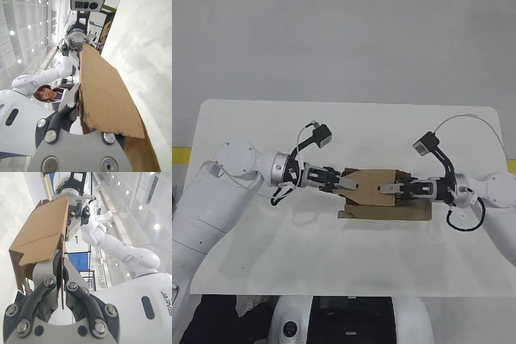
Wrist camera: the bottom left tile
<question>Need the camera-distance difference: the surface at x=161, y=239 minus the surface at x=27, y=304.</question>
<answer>The surface at x=161, y=239 is 4.21 m farther back.</answer>
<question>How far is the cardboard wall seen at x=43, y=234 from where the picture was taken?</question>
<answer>About 0.11 m.</answer>
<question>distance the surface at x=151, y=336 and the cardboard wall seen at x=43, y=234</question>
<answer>The distance is about 0.40 m.</answer>
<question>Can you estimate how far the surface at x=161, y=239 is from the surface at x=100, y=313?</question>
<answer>Looks like 5.07 m.</answer>
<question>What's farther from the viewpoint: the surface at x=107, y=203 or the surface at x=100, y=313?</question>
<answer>The more distant is the surface at x=107, y=203.</answer>
